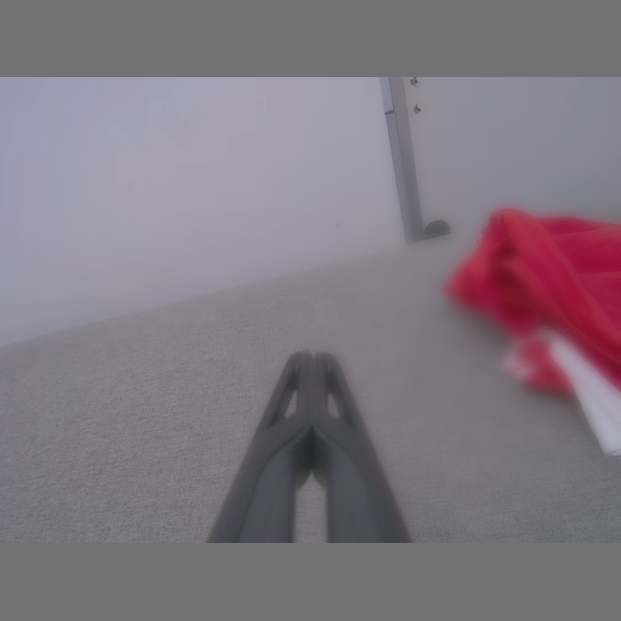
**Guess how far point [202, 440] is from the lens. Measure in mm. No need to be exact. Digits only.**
272

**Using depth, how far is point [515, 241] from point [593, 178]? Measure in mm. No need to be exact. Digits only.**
496

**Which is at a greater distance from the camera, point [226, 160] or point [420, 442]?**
point [226, 160]

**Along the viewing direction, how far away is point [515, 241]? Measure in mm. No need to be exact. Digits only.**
275

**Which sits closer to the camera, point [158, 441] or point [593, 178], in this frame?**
point [158, 441]

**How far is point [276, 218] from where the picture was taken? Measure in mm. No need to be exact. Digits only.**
600

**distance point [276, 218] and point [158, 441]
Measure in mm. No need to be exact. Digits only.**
393

